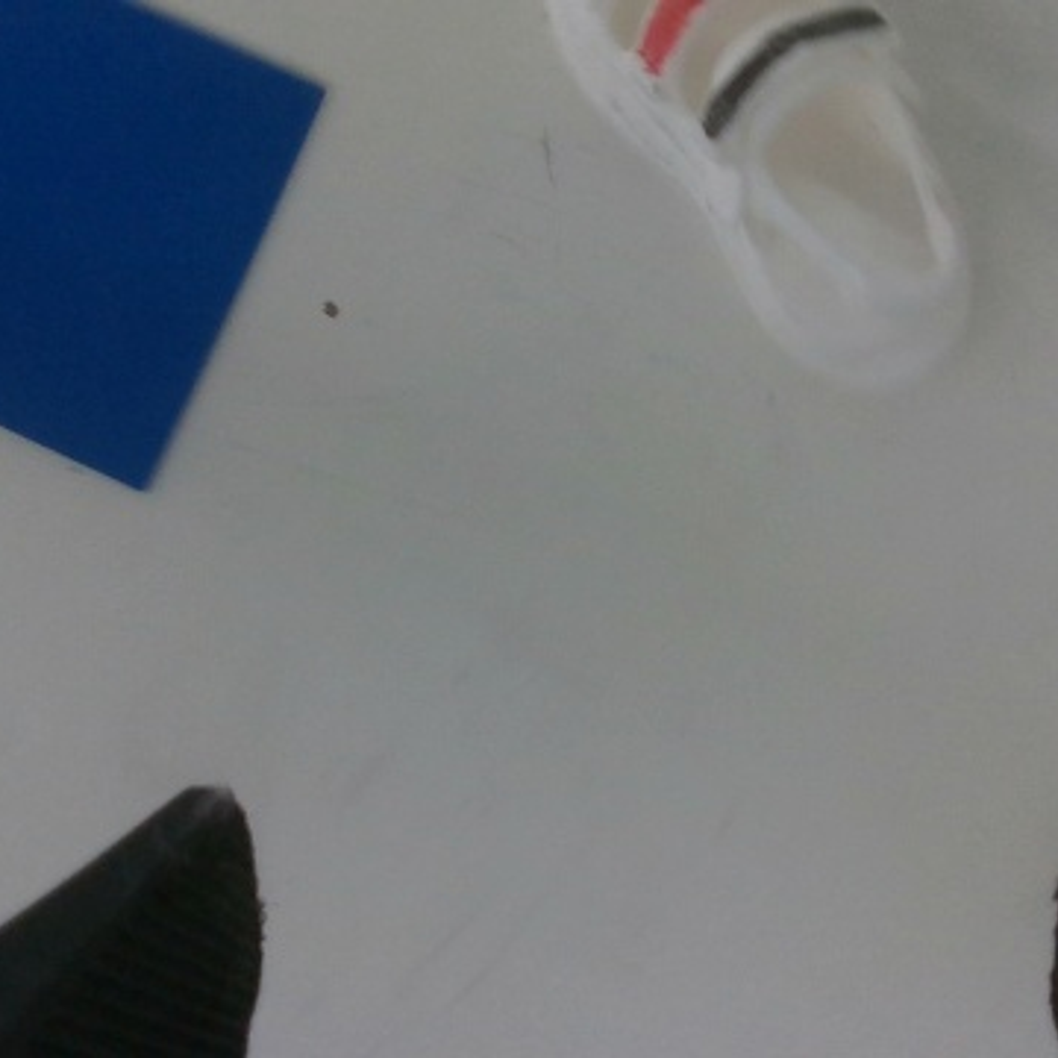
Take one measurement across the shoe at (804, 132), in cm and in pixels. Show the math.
Physical size ≈ 5.4 cm
Endpoints: (701, 213), (898, 60)
Size in pixels = √((898 − 701)² + (213 − 60)²) = 249 px
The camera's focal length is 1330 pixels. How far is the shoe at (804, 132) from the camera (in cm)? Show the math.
Depth = focal length × physical size / size in pixels = 1330 × 5.4 / 249 = 28.8 cm
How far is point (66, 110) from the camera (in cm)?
31.0
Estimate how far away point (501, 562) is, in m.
0.315
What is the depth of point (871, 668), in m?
0.314
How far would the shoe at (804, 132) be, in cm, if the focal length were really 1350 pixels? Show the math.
Depth = focal length × physical size / size in pixels = 1350 × 5.4 / 249 = 29.3 cm
